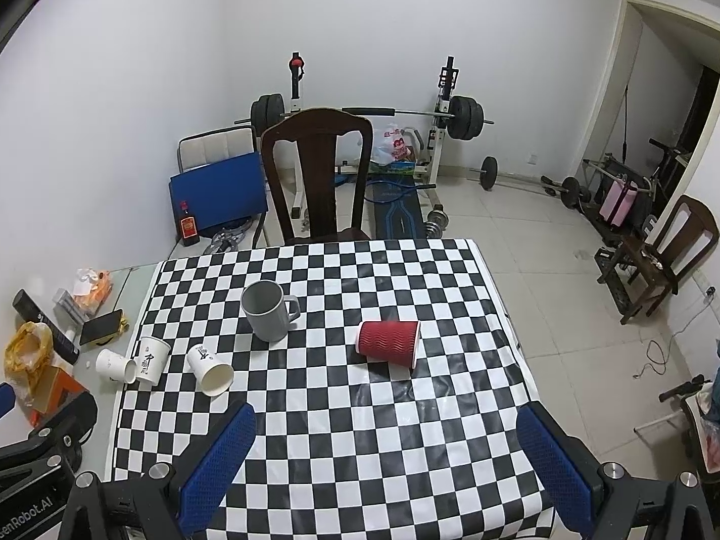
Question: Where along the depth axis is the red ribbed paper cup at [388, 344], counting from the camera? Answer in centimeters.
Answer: I'd say 52.8 cm.

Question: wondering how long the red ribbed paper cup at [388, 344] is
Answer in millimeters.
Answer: 108 mm, roughly.

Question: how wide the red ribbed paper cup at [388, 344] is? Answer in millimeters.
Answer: That'd be about 74 mm.

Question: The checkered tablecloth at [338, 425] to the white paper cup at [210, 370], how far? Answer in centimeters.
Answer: They're about 24.6 cm apart.

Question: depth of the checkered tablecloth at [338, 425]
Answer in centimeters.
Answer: Close to 49.8 cm.

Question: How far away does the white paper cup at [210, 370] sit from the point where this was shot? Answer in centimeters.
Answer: It's about 48.2 cm away.

